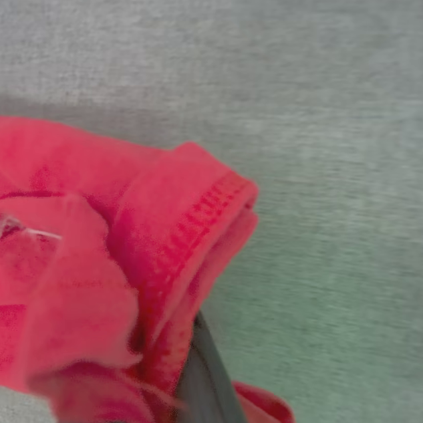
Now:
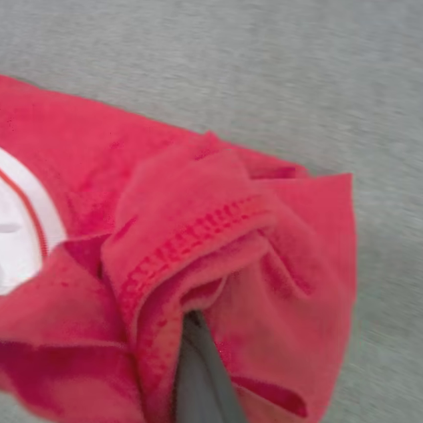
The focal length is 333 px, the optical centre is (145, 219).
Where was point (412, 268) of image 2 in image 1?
[252, 165]
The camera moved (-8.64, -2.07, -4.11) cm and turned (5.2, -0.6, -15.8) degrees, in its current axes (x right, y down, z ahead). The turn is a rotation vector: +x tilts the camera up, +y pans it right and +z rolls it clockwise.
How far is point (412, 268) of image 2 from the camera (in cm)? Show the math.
Match in image 1: (252, 165)
Lens distortion: too large to triangulate
Depth ≈ 15.5 cm
